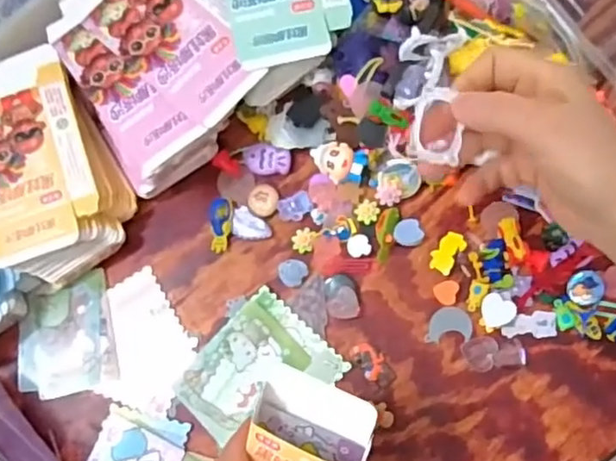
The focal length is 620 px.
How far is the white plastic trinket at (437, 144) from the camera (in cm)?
35.9
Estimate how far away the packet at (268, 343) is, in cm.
43.9
